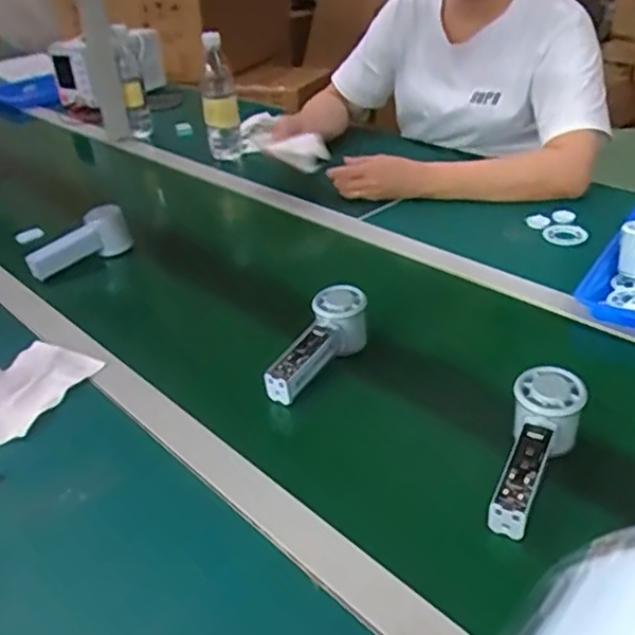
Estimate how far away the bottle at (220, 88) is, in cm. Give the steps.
Edges: (210, 31), (227, 161)
Actual span ≈ 25.8 cm
Apparent span = √((227 - 210)² + (161 - 31)²) = 131 px
Focal length ≈ 680 px
Distance from the camera = focal length × actual span / apparent span = 680 × 25.8 / 131 = 133.9 cm
